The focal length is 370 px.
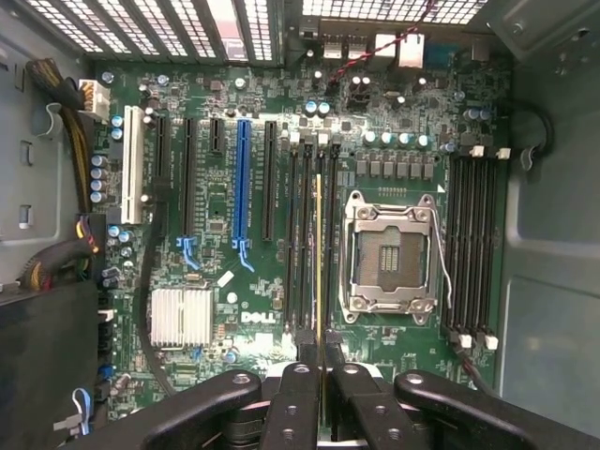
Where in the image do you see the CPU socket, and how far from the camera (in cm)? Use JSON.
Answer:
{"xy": [391, 254], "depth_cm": 28.6}

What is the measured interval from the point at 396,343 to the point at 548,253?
0.126 metres

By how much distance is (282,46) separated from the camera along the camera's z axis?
25.2 centimetres

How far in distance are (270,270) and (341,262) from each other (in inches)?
2.18

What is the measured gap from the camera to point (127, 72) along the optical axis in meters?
0.279

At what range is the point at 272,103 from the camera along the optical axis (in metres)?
0.283

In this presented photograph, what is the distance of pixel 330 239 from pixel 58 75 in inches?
8.07

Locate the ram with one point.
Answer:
(320, 282)

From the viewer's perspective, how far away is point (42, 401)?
0.204 m

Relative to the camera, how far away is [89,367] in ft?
0.824

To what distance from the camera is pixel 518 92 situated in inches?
11.05

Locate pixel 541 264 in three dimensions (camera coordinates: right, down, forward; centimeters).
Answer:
(16.7, 2.4, 25.2)

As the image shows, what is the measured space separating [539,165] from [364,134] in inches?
4.99

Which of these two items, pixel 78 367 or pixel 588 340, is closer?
pixel 588 340

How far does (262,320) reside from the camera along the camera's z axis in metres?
0.288

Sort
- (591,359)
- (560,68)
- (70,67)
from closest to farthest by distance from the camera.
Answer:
(591,359) → (560,68) → (70,67)

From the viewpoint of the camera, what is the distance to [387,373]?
11.50 inches

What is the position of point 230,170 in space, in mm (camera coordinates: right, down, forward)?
(-53, -46, 284)

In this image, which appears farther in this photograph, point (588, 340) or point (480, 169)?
point (480, 169)
